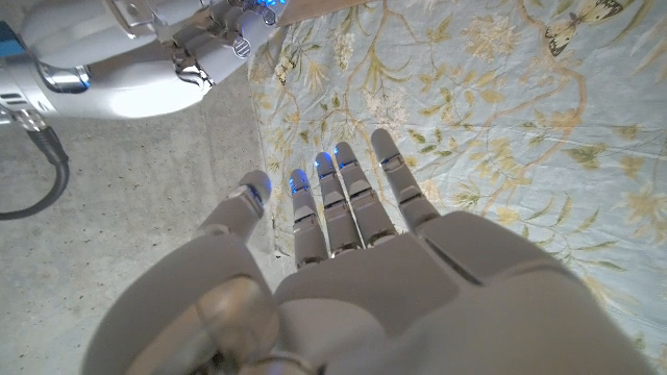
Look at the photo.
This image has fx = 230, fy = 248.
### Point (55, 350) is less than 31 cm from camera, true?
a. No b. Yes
a. No

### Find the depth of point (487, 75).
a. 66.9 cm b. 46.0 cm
b. 46.0 cm

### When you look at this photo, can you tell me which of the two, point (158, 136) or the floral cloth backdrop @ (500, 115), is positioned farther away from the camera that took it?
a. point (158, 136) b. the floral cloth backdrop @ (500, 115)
a. point (158, 136)

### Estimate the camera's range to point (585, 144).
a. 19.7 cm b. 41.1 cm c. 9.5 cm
b. 41.1 cm

